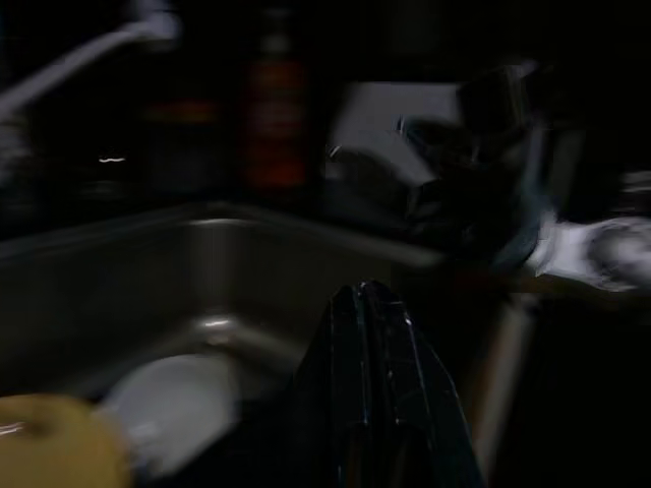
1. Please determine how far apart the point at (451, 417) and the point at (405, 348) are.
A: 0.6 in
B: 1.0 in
A
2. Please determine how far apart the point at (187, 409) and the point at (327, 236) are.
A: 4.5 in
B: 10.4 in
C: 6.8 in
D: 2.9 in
B
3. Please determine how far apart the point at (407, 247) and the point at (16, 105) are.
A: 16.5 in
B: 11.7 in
A
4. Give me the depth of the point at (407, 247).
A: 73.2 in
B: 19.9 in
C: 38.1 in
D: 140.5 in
B
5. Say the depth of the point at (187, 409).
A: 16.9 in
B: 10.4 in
A
